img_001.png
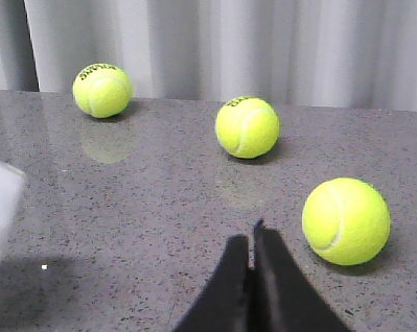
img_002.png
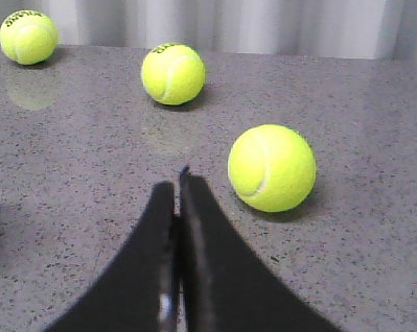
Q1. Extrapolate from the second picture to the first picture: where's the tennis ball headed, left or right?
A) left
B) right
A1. B

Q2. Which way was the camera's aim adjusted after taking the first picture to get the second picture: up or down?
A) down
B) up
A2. A

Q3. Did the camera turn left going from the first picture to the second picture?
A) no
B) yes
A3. A

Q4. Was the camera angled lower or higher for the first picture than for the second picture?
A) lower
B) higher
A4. B

